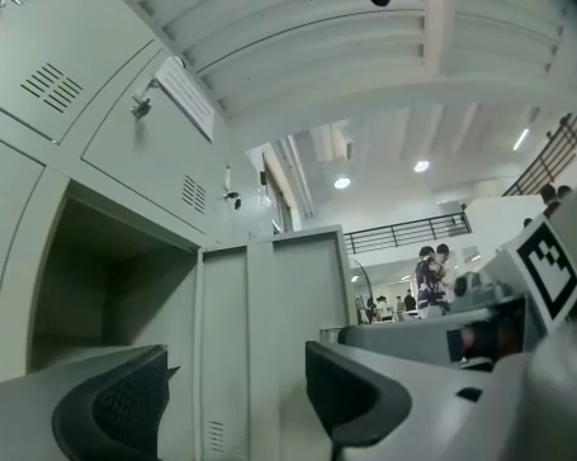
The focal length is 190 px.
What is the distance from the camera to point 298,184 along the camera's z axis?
6.04 meters

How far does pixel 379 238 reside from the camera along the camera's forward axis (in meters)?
6.13

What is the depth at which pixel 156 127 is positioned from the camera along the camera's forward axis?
27.0 cm

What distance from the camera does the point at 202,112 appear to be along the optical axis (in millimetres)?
449

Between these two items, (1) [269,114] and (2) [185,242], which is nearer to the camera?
(2) [185,242]

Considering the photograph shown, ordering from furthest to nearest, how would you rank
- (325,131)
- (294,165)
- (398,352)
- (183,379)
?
(294,165)
(325,131)
(183,379)
(398,352)

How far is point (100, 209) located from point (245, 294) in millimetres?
245

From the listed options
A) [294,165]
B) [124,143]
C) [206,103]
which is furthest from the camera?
[294,165]

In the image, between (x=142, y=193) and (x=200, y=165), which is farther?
(x=200, y=165)

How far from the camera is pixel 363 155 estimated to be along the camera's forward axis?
5093mm

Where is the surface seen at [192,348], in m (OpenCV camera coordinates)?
(-0.162, 0.209, 0.267)

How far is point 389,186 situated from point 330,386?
6796 millimetres

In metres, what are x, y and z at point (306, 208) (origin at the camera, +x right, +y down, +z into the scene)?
(0.640, -0.795, 7.018)

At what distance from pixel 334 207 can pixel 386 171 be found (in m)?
1.99

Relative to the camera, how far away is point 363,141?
469.6 cm

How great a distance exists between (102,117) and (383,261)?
633.9 centimetres

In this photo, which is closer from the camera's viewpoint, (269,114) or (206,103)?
(206,103)

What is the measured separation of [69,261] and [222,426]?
543 millimetres

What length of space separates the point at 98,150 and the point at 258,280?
0.29 meters

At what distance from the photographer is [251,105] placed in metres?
1.54

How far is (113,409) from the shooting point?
2.6cm

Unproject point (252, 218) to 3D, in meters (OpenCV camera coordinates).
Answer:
(-0.120, -0.043, 0.651)

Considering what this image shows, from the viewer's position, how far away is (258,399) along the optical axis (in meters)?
0.21
